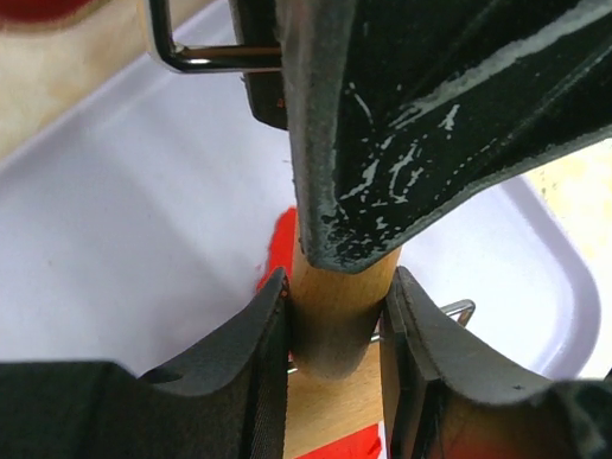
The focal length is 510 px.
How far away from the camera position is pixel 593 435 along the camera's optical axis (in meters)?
0.03

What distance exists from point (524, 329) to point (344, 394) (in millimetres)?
123

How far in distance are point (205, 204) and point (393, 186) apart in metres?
0.13

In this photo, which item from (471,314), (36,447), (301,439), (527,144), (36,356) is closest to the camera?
(36,447)

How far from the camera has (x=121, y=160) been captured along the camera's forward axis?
0.18 metres

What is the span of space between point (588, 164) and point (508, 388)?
8.62 inches

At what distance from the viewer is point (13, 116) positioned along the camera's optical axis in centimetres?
17.3

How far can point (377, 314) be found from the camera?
12.5cm

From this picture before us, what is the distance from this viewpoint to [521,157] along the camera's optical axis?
0.234 ft

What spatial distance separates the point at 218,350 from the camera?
0.296ft

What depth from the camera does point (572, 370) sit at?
237 millimetres

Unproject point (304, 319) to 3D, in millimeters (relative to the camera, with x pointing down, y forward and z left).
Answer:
(21, 122, 0)

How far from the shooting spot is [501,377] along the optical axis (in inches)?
2.96

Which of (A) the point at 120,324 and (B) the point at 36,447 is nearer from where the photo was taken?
(B) the point at 36,447

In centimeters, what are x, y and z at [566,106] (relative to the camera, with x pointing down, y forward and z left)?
(-1.7, 6.6, -3.5)

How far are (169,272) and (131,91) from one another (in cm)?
6.4

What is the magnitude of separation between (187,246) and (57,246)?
4.2 centimetres

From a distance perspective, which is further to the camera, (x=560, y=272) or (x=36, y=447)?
(x=560, y=272)

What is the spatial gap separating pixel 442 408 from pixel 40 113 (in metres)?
0.17

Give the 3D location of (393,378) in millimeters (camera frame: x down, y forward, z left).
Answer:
(33, 113, -19)

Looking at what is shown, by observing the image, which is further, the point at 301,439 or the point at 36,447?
the point at 301,439

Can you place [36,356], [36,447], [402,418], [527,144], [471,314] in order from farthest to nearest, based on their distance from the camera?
[471,314]
[36,356]
[402,418]
[527,144]
[36,447]

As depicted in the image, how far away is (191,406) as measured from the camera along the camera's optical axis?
46 millimetres
